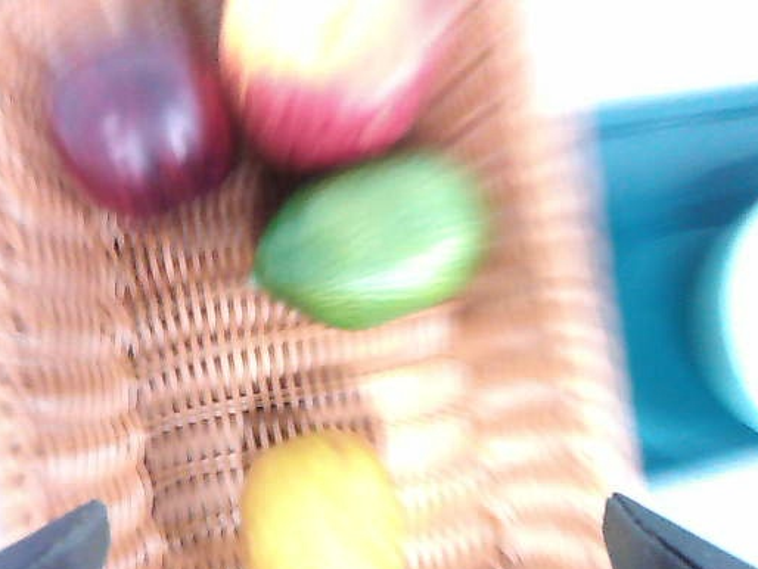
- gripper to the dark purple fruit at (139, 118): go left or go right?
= left
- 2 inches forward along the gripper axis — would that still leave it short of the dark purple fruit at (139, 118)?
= yes
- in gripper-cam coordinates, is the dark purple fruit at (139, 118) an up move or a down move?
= up
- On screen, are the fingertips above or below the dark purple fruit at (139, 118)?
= below
